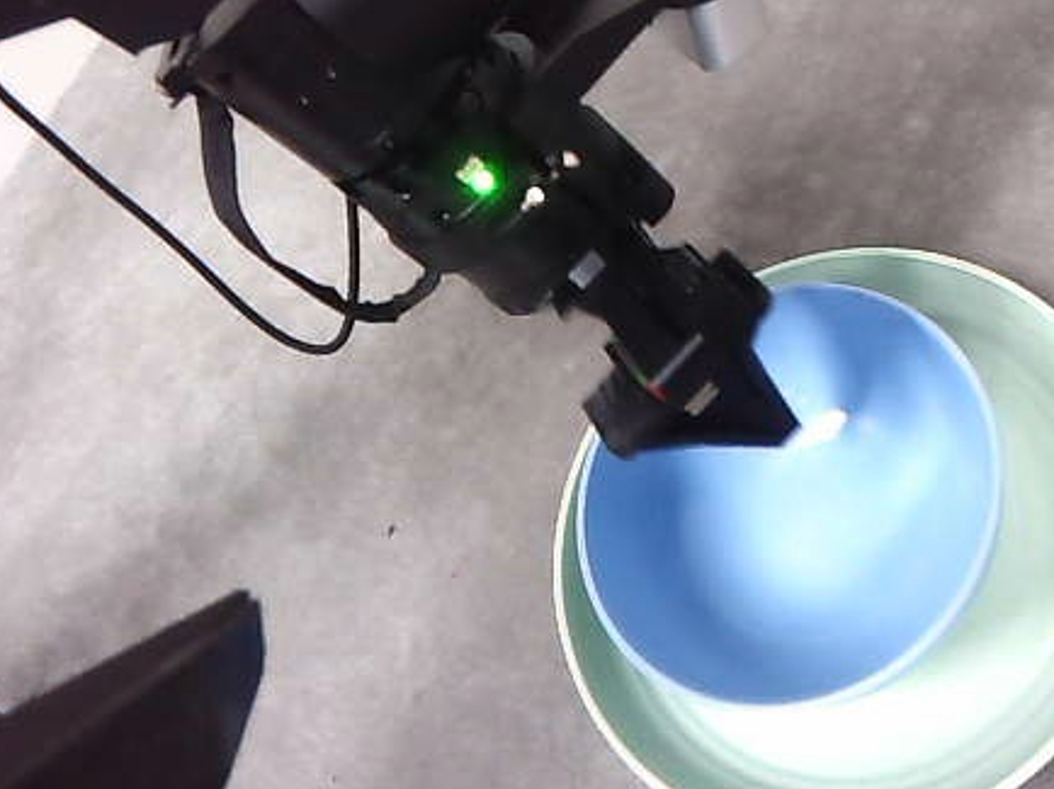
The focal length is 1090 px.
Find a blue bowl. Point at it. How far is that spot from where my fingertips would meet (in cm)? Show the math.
Where the fingertips would meet: at (674, 623), depth ≈ 12.3 cm
Blue bowl: at (756, 576), depth ≈ 37.0 cm
Forward = object depth − fingertip depth = 37.0 − 12.3 = 24.7 cm
Right of the fingertips ≈ 3.0 cm
Down from the fingertips ≈ 4.4 cm
Total distance = √(forward² + right² + down²) = √(24.7² + 3.0² + 4.4²) = 25.3 cm
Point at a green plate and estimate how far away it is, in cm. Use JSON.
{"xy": [892, 765], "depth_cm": 33.4}
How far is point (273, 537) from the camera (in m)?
0.494
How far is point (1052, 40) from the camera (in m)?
0.424
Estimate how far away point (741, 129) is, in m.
0.477
